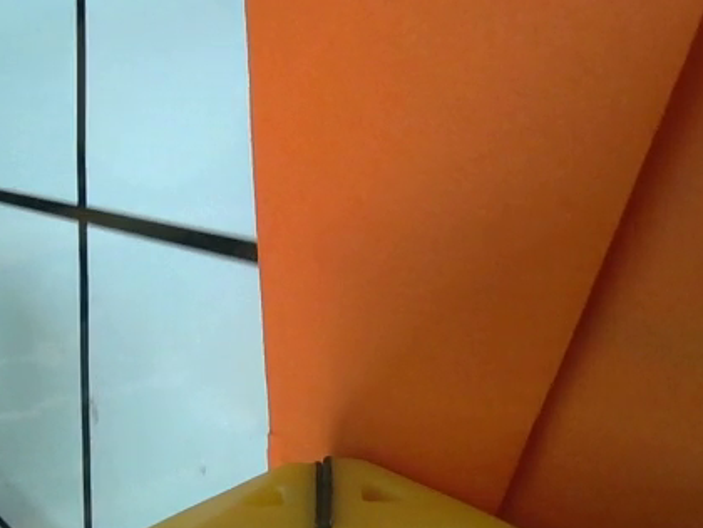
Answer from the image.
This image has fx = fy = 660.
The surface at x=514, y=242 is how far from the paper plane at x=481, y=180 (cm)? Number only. 0.8
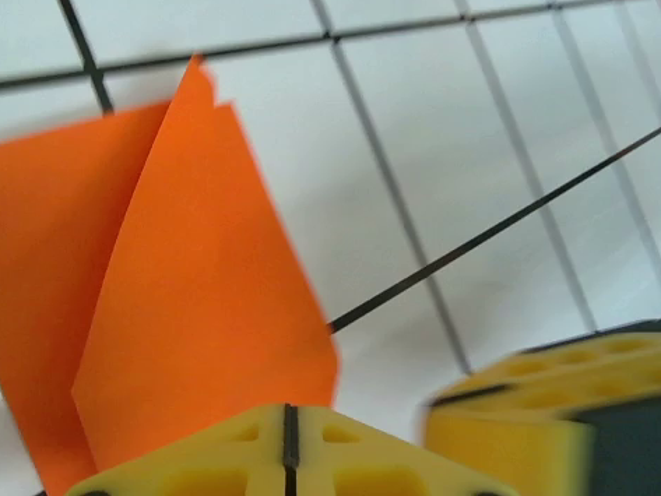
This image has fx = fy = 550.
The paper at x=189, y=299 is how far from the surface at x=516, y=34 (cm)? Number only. 24.8
